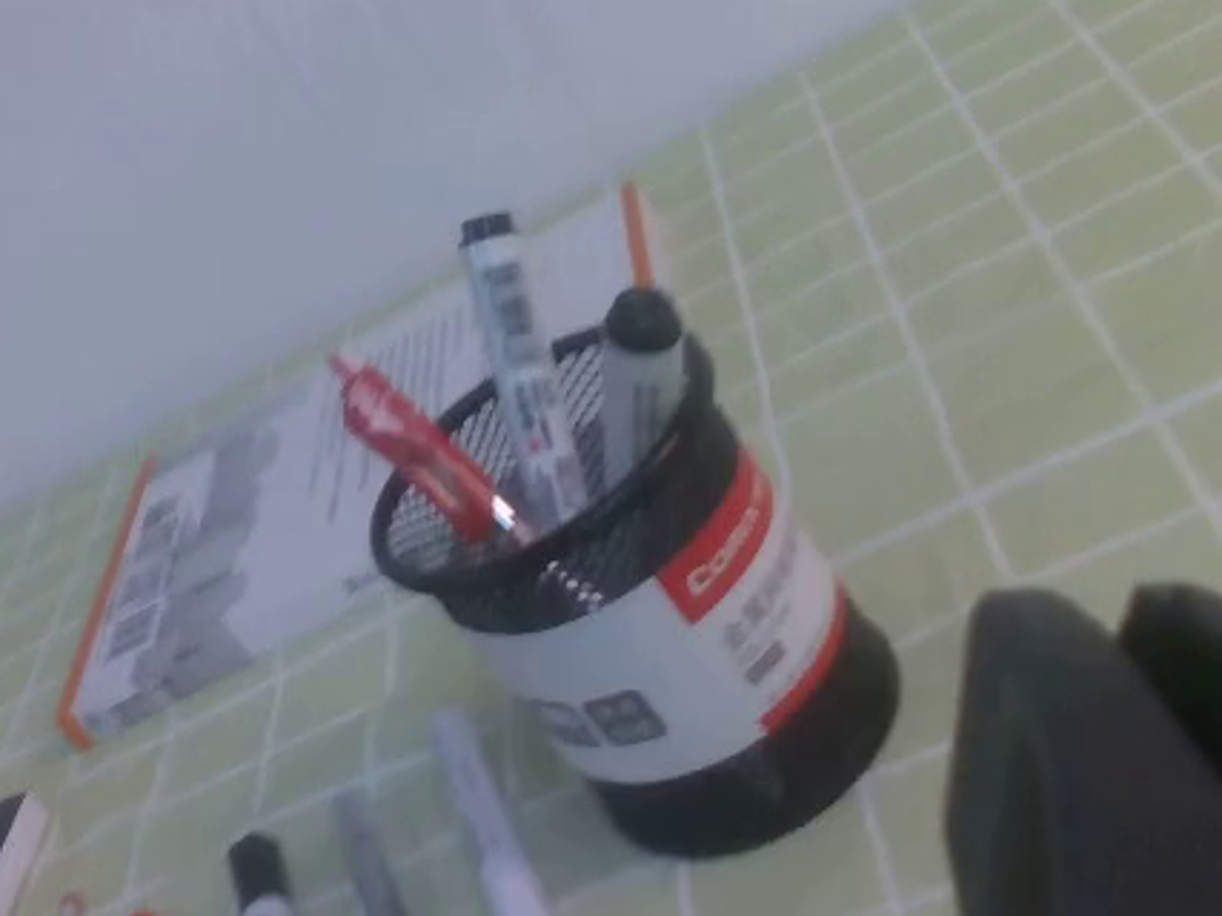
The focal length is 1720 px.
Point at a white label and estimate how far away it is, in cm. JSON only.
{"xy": [668, 679], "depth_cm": 37.7}
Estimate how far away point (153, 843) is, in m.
0.558
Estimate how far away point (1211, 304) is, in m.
0.458
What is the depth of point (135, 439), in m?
0.885
